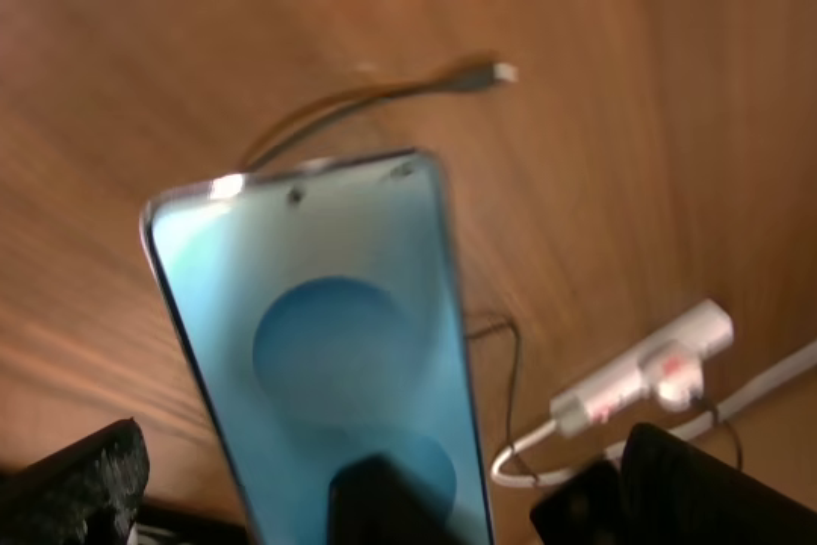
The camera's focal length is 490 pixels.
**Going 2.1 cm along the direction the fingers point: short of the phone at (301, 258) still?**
yes

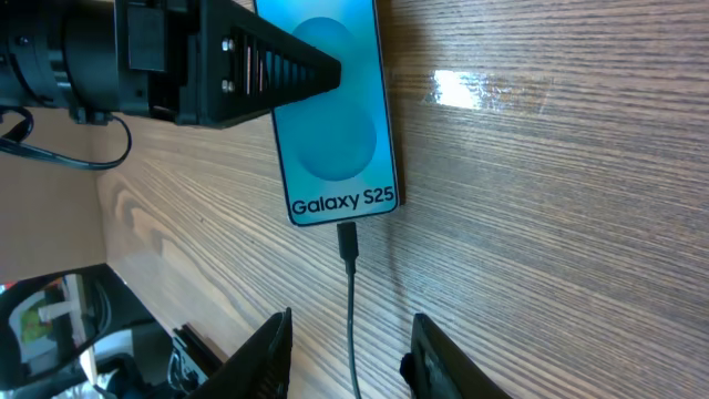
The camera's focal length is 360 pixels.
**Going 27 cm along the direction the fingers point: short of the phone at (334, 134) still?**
no

